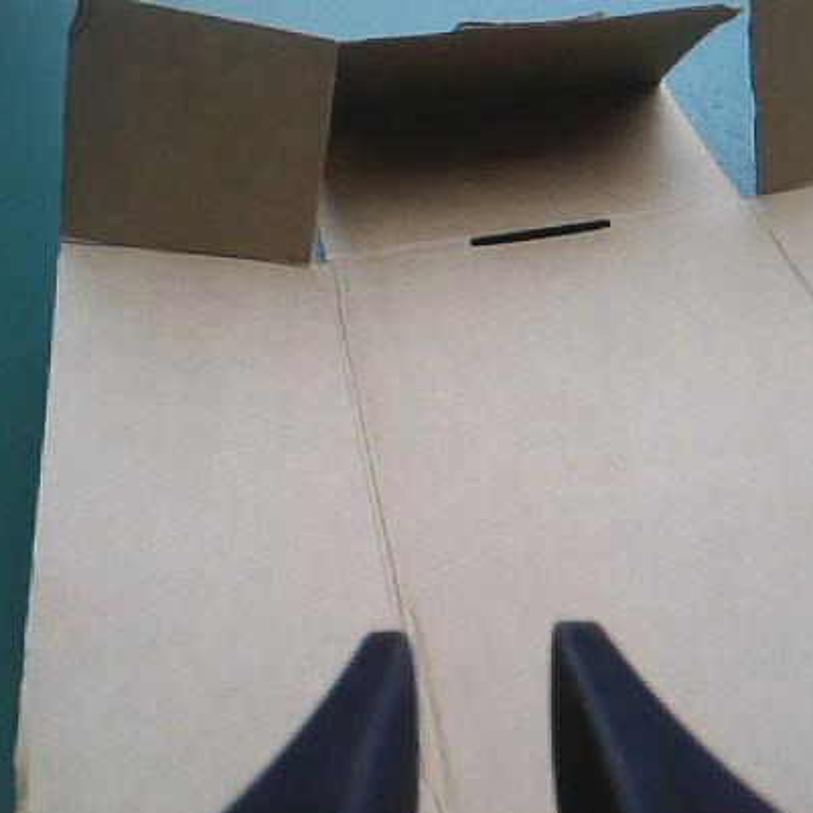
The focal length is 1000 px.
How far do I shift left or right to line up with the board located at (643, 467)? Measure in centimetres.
6 centimetres to the right
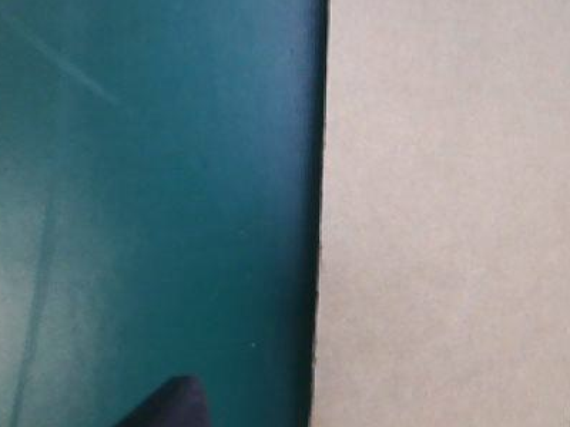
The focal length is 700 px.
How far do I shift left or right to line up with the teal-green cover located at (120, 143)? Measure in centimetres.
8 centimetres to the left
